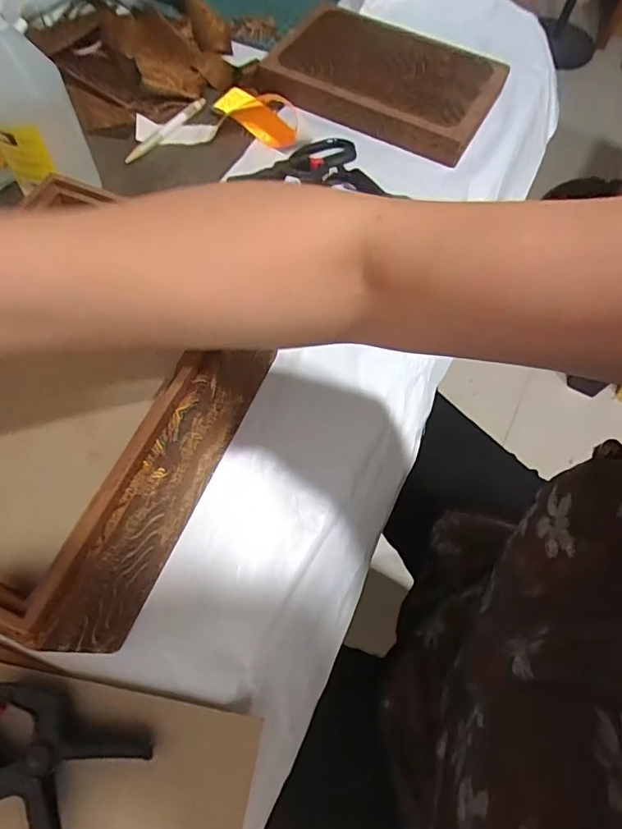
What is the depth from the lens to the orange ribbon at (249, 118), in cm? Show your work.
Opposite edges: (224, 94), (295, 142)
Real size across the line of sight ≈ 10.1 cm
Apparent size = sqrt((295 - 224)^2 + (142 - 94)^2) = 86 px
Focal length ≈ 490 px
Distance from the camera = focal length * real size / apparent size = 490 * 10.1 / 86 = 57.5 cm
